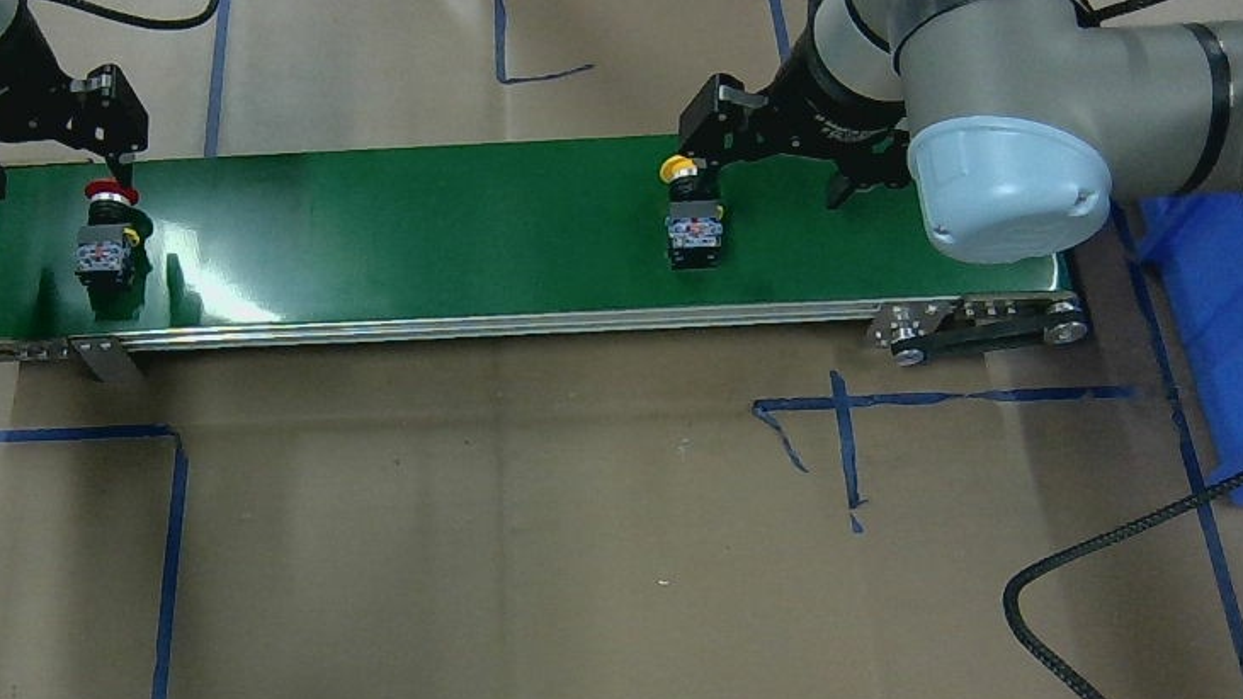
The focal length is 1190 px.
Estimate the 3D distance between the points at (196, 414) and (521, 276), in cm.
26.8
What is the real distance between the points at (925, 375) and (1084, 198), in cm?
39.2
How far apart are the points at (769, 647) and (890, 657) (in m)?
0.080
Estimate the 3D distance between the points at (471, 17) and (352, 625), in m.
0.550
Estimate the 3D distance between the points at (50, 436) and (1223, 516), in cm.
84.9
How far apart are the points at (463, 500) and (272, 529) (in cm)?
14.0
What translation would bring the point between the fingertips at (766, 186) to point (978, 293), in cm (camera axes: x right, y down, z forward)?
15.3, 7.1, 1.9
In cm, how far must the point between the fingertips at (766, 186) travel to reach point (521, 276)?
18.1
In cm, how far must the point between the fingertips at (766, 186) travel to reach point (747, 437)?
18.1
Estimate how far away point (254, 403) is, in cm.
90.3
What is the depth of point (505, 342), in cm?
90.5
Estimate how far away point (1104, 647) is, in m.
0.795
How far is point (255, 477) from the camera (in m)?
0.873
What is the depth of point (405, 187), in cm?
89.4
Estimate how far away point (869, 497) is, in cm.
84.2
